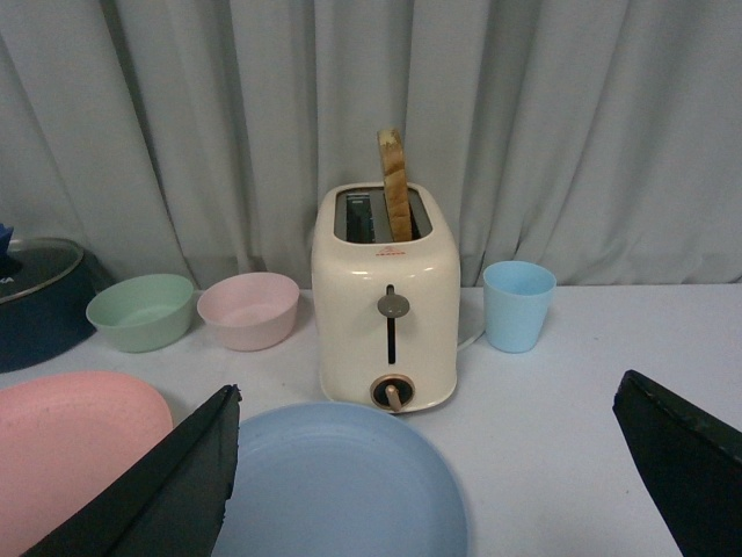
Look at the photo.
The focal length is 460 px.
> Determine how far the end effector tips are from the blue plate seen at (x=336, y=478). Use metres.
Roughly 0.308 metres
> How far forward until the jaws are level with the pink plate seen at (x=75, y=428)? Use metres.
Roughly 0.223 metres
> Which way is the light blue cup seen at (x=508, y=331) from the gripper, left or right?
Right
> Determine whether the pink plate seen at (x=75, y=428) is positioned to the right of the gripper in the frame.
No
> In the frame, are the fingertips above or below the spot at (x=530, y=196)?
Below
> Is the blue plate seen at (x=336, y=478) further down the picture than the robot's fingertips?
Yes
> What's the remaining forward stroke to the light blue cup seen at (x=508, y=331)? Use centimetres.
Roughly 32.8 centimetres
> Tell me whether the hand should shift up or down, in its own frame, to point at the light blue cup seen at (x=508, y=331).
Down
